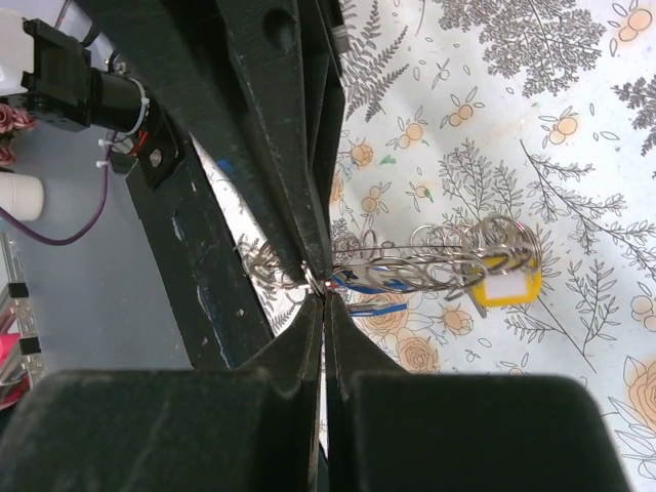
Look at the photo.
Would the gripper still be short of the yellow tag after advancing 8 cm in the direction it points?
no
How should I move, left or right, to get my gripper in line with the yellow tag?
right
